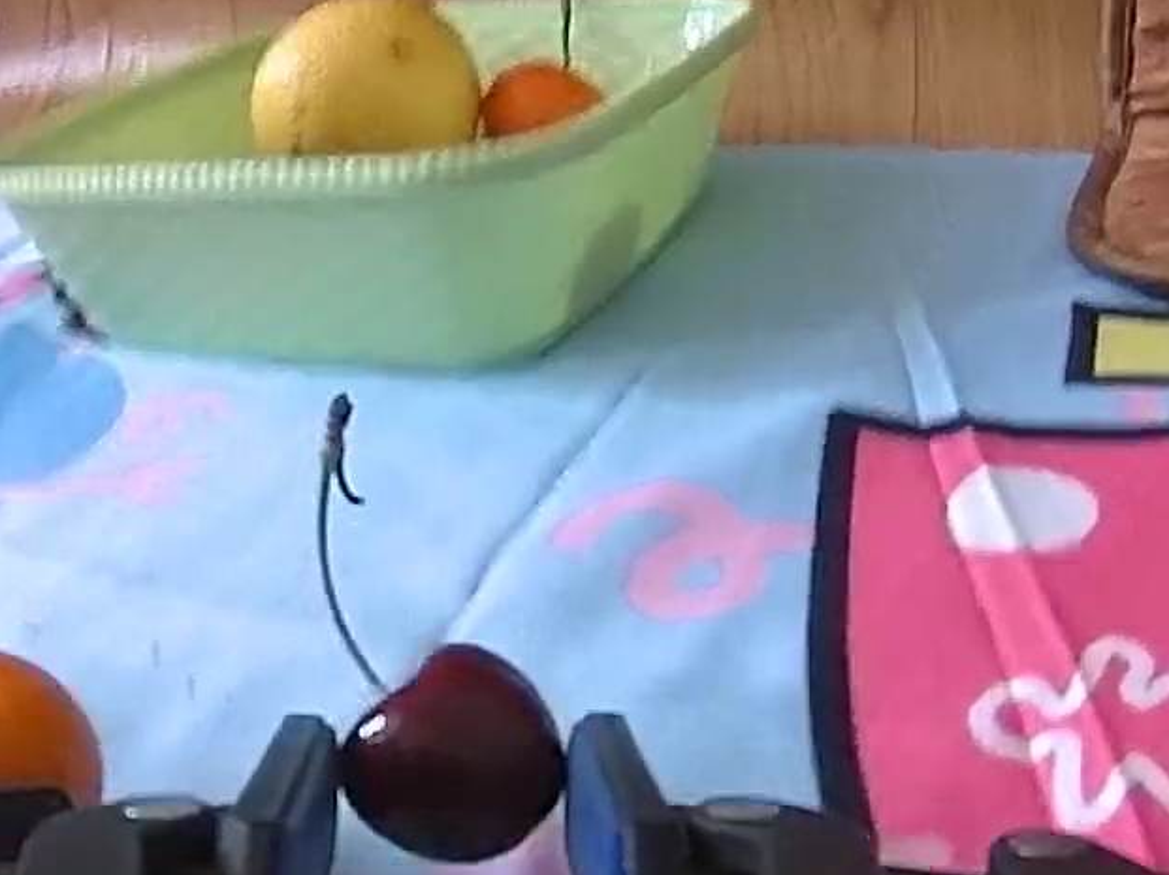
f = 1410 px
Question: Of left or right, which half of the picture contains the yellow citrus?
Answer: left

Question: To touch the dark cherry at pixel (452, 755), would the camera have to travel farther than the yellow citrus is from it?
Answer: no

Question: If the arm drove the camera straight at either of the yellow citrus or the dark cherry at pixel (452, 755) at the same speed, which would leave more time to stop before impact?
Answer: the yellow citrus

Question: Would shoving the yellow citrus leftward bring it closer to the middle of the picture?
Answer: no

